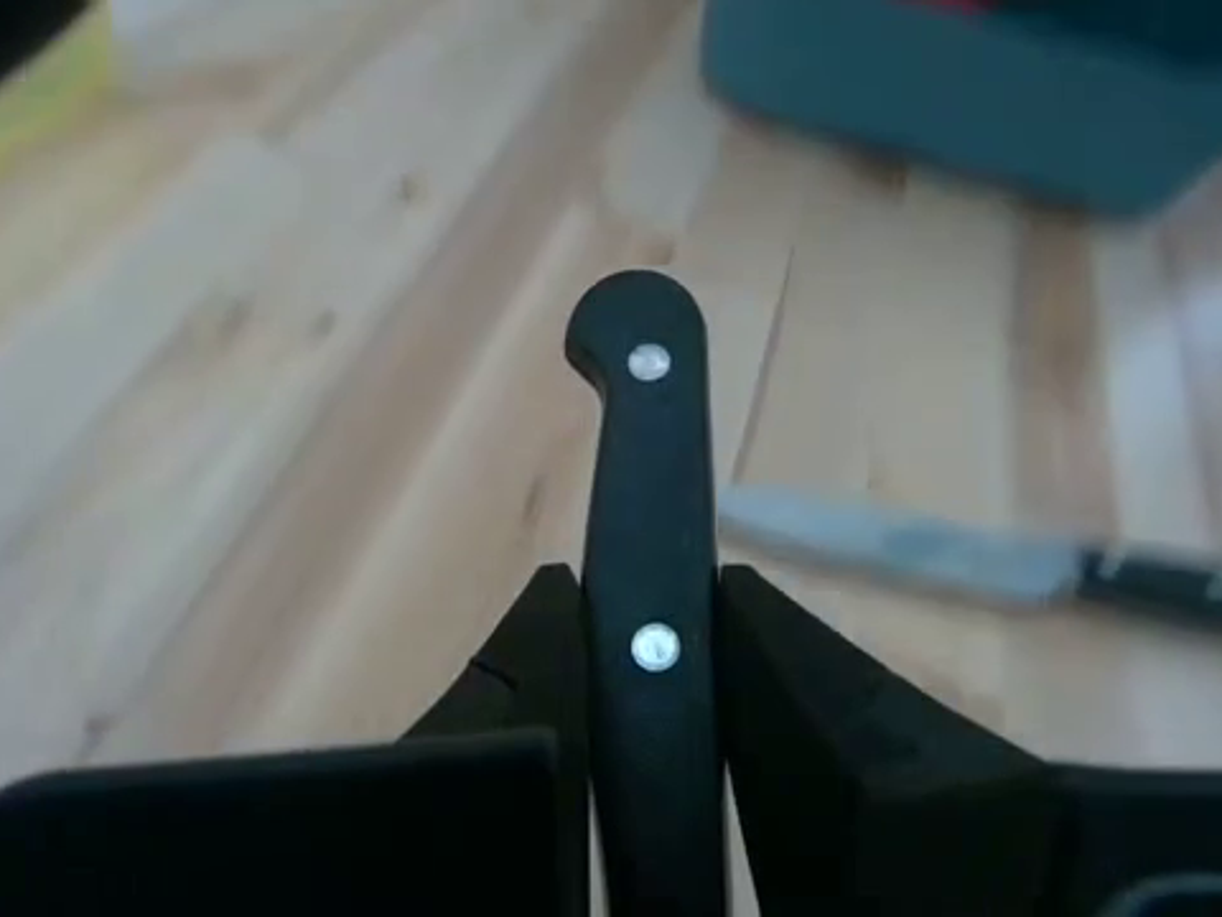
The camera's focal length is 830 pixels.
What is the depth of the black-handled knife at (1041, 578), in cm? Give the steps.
True size ≈ 2.1 cm
Endpoints: (1037, 605), (1048, 539)
Apparent size = √((1048 − 1037)² + (605 − 539)²) = 67 px
Distance = focal length × true size ÷ apparent size = 830 × 2.1 ÷ 67 = 26.0 cm
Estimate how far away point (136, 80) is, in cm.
32.1
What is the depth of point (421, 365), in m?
0.258
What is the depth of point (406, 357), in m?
0.259
